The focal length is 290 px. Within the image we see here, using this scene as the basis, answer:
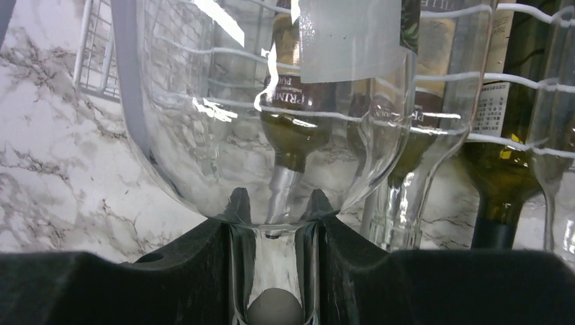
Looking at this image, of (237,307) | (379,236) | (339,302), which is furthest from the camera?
(379,236)

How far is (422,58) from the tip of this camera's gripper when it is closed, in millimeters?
157

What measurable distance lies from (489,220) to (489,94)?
0.10 metres

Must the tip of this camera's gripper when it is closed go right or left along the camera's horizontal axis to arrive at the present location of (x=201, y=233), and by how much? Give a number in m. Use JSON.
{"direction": "left", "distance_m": 0.023}

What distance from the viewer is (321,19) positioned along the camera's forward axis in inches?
5.29

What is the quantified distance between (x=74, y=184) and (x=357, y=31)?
0.41 metres

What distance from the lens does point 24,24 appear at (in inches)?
16.10

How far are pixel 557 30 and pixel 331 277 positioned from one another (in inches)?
8.46

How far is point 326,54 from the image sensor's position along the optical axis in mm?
138

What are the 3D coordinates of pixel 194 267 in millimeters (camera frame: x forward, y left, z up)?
(68, 22, -24)

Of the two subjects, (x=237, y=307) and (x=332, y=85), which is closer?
(x=237, y=307)

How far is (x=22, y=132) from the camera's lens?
403 mm

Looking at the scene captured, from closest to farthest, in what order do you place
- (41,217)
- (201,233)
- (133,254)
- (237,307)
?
(201,233), (237,307), (133,254), (41,217)

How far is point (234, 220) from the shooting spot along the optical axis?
0.11 metres

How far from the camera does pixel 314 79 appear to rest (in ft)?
0.46

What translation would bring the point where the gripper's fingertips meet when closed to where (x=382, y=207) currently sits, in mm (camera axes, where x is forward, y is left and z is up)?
(102, -85, -18)

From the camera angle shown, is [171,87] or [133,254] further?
[133,254]

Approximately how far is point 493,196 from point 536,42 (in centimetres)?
11.2

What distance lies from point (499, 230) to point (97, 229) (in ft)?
1.43

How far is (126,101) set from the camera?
0.459 feet

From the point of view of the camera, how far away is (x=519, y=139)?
20.6 centimetres

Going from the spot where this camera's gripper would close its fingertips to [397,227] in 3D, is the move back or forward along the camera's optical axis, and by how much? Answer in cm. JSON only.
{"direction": "forward", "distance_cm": 10.4}

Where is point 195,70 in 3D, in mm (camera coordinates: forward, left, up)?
(138, 44, 44)

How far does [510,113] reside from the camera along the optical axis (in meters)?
0.21

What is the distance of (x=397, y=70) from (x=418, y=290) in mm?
135

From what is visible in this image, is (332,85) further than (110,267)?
Yes

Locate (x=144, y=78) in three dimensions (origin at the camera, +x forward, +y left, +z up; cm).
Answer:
(13.6, 6.7, 4.0)
